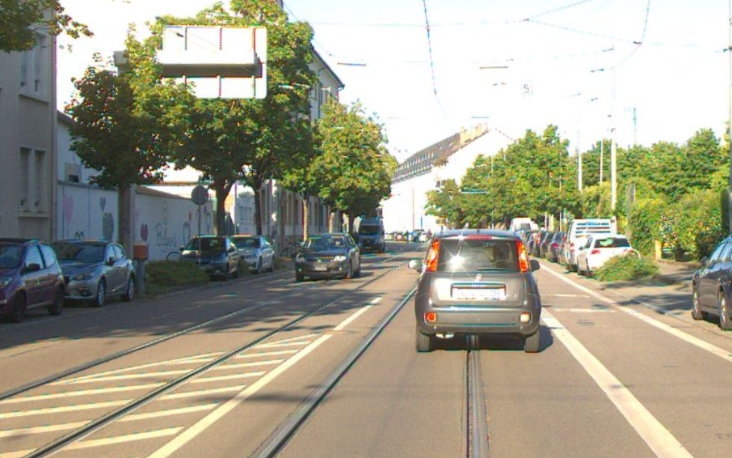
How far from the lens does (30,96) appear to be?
36.6 m

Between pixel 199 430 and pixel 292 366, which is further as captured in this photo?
pixel 292 366

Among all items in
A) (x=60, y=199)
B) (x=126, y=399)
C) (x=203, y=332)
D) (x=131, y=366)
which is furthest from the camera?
(x=60, y=199)

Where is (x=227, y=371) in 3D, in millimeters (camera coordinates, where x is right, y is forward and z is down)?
(-1520, 14735, 1505)

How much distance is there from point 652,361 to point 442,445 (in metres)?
6.61

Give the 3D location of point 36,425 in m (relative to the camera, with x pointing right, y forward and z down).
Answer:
(-2.66, 10.97, 1.52)

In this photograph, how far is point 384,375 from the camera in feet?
46.0

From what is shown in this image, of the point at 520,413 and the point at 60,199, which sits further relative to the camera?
the point at 60,199

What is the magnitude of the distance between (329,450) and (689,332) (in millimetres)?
12018

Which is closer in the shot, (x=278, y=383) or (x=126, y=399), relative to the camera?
(x=126, y=399)

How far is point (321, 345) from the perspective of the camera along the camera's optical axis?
17900 millimetres

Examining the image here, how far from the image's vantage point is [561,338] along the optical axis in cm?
1888

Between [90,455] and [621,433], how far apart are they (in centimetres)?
390

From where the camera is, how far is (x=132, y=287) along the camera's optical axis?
33.1m

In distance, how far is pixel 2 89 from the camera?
34.5 metres

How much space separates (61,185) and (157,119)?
5.31 metres

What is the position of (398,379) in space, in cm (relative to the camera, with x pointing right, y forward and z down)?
(34, 1357, 149)

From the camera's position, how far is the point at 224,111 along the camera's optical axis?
1851 inches

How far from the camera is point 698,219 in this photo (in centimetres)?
4692

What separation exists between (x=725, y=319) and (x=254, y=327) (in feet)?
24.7

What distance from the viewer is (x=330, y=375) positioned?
46.2 feet

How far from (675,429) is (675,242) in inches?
1666

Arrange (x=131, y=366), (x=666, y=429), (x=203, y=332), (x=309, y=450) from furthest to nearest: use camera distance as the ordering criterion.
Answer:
(x=203, y=332) > (x=131, y=366) > (x=666, y=429) > (x=309, y=450)
